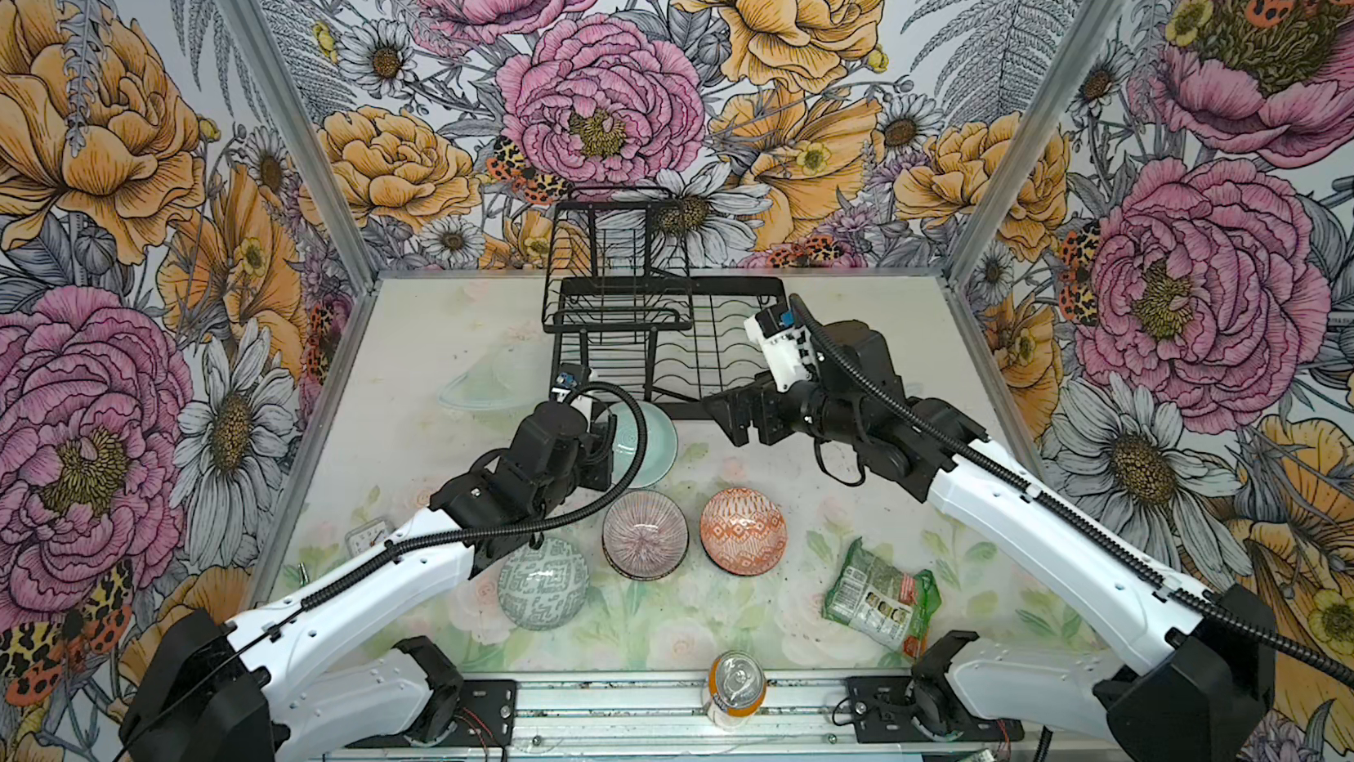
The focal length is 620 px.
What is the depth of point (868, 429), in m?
0.579
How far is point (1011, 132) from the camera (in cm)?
104.9
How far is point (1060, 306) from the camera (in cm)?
98.7
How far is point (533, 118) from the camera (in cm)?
102.0
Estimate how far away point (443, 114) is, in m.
1.011
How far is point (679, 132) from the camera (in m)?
1.045
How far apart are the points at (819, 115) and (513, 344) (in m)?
0.655
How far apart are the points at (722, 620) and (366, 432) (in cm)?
62.1
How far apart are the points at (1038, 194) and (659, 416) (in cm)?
76.8
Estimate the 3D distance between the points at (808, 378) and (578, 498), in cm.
41.6
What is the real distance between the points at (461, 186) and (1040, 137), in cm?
98.2
